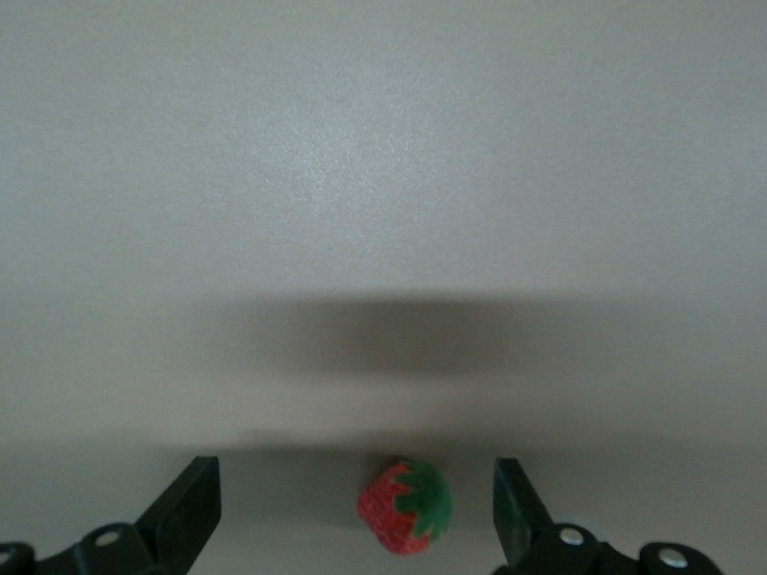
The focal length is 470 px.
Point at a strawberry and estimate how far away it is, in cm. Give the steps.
Pixel: (405, 506)
Edges: (376, 535), (441, 477)
Apparent size = √((441 − 376)² + (535 − 477)²) = 87 px
Actual size ≈ 3.2 cm
Depth = focal length × actual size ÷ apparent size = 470 × 3.2 ÷ 87 = 17.3 cm
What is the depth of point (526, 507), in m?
0.118
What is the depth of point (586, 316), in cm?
17.7
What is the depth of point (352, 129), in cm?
17.1
